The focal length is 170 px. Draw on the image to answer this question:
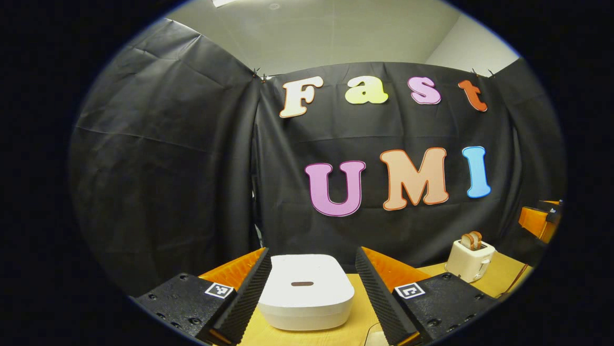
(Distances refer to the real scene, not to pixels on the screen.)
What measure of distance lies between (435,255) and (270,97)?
1506mm

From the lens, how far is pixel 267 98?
1038 mm

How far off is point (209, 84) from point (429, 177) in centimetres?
116.5

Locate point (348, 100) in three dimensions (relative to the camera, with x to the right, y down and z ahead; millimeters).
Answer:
(232, -467, 858)

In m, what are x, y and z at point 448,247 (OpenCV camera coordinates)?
(0.746, 0.450, 0.573)

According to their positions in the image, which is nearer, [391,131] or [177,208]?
[177,208]

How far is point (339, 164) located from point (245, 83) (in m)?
0.830

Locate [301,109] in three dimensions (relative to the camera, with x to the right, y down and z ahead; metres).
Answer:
(-0.035, -0.440, 0.960)

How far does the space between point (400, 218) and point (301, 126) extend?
78.7 cm

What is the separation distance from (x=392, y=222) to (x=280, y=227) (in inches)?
23.54

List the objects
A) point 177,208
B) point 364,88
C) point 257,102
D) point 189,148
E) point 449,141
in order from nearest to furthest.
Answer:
point 177,208 < point 189,148 < point 449,141 < point 364,88 < point 257,102

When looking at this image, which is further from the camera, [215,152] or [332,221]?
[332,221]

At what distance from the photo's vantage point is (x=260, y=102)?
40.16 inches

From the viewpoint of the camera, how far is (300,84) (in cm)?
98.5

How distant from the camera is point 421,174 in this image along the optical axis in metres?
0.688

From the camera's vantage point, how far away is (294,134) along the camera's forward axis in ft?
3.136

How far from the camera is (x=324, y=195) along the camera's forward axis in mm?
863

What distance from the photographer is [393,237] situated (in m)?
0.711

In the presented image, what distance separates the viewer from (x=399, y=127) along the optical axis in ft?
2.457

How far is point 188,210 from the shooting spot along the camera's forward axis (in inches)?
19.42

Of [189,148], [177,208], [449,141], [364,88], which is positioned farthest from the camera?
[364,88]

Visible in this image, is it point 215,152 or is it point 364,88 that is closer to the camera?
point 215,152

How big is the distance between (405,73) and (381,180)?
79.0cm
